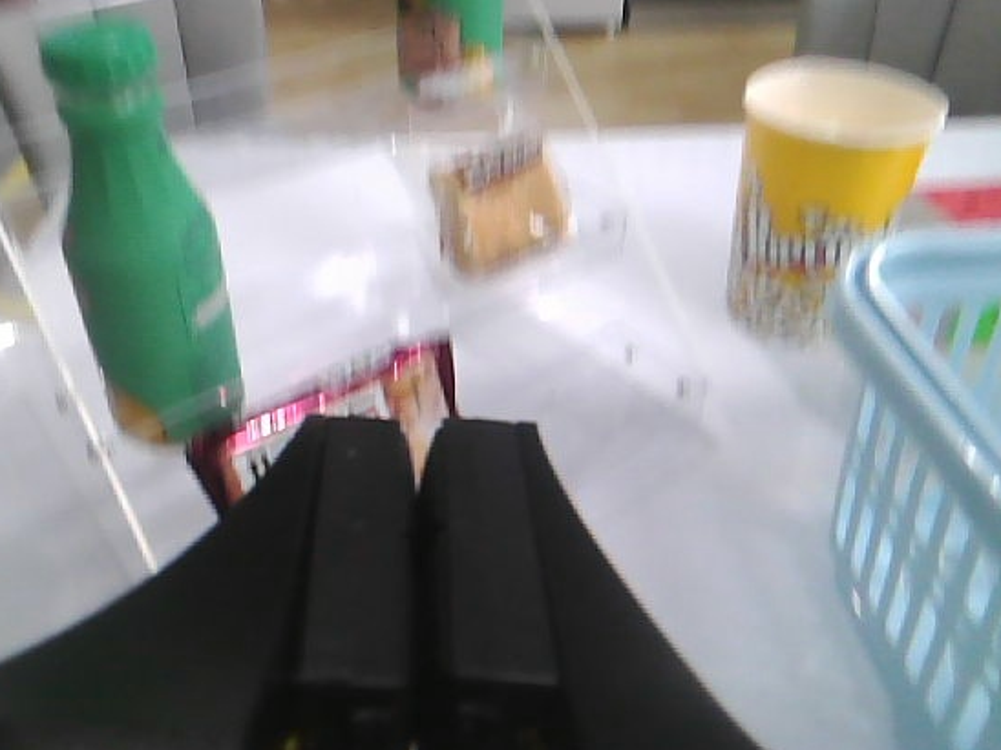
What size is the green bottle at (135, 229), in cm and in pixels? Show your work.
True size: about 18.8 cm
Edge pixels: (76, 26), (195, 430)
Apparent size = sqrt((195 - 76)^2 + (430 - 26)^2) = 421 px
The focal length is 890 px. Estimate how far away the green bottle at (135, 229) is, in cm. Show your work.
Distance from the camera = focal length * true size / apparent size = 890 * 18.8 / 421 = 39.7 cm
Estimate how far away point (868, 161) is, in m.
0.54
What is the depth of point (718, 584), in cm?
48.6
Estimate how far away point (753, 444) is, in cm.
57.0
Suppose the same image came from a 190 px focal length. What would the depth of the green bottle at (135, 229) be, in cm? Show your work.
Distance from the camera = focal length * true size / apparent size = 190 * 18.8 / 421 = 8.5 cm
